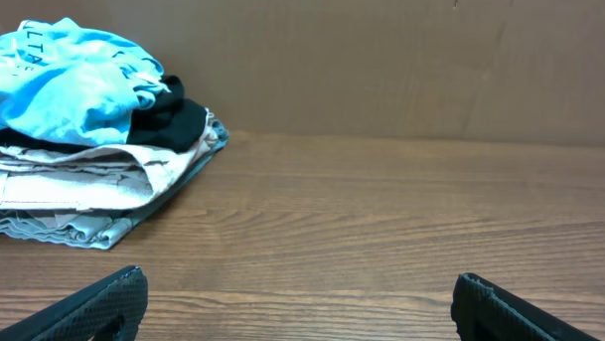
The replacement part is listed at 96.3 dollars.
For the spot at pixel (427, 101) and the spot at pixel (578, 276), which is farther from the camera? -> spot at pixel (427, 101)
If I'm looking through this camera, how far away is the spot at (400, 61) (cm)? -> 55.8
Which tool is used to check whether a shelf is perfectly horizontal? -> A spirit level
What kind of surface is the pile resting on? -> A flat surface with wood grain
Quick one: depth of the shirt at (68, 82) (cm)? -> 32.0
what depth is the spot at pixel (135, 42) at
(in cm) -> 51.6
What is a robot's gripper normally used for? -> It is normally used for grasping and holding objects.
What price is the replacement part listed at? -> The replacement part is listed at 96.3 dollars.
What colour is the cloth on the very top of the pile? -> The cloth on the very top is light blue.
